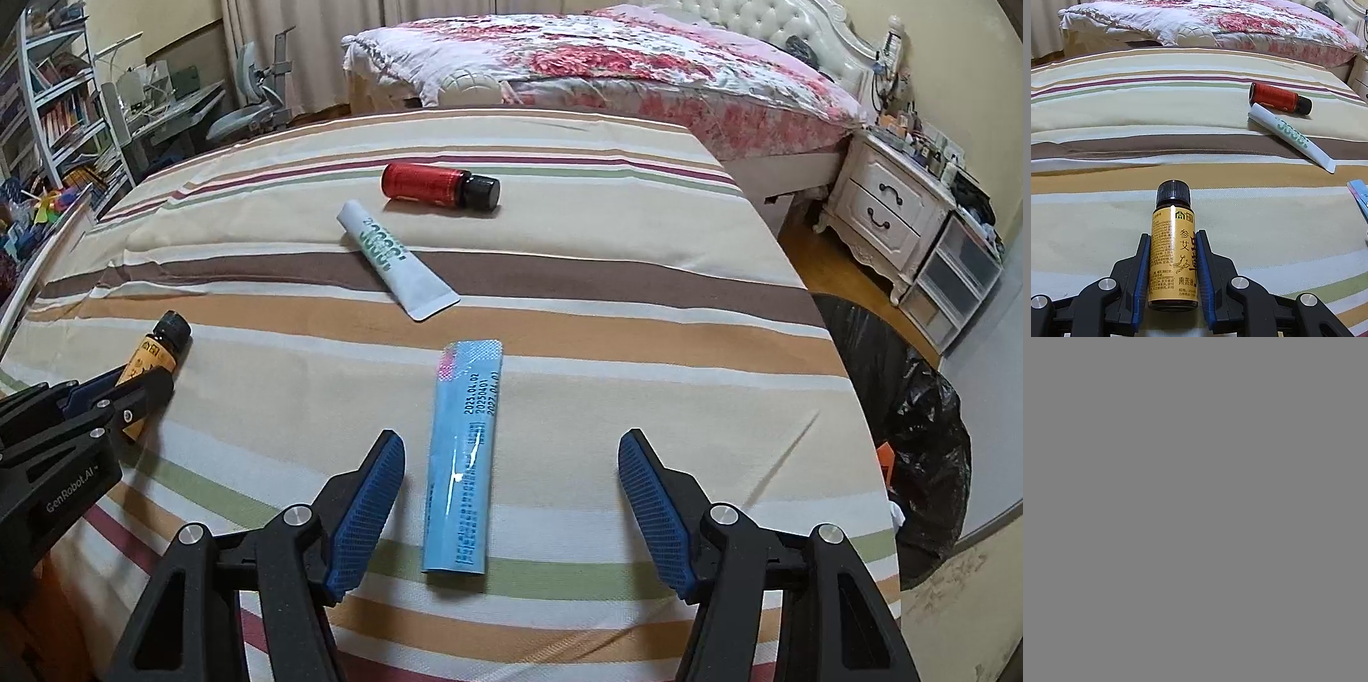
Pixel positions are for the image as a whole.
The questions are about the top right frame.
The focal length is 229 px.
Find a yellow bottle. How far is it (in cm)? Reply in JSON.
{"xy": [1173, 258], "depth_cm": 10.0}
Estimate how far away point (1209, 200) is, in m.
0.147
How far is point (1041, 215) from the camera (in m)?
0.137
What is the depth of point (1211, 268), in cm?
8.8
